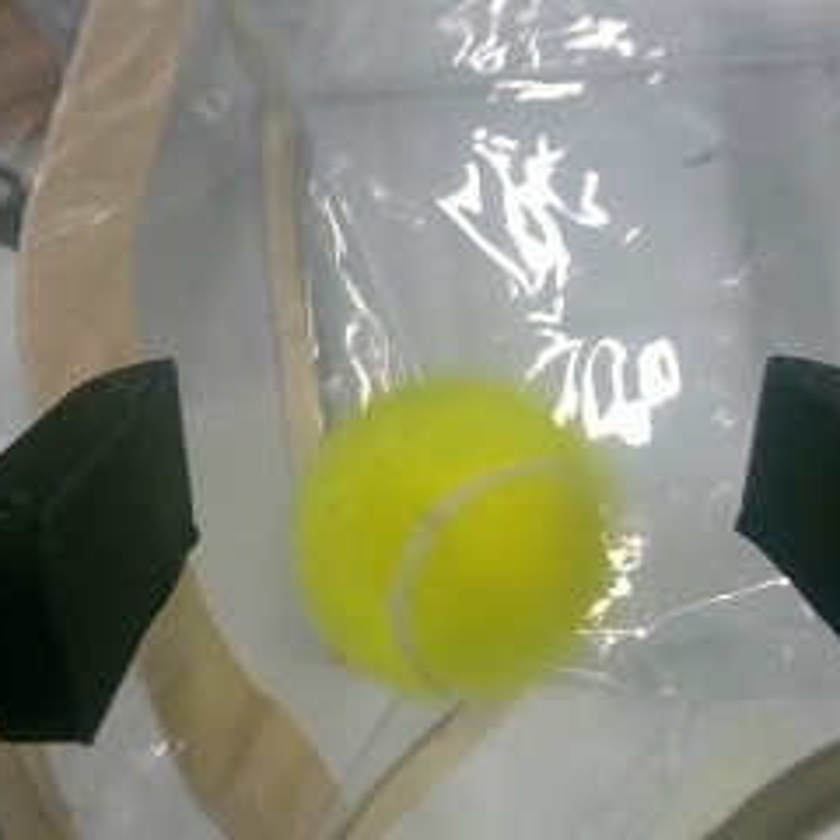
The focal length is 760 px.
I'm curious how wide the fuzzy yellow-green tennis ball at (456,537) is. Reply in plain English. 10.4 cm
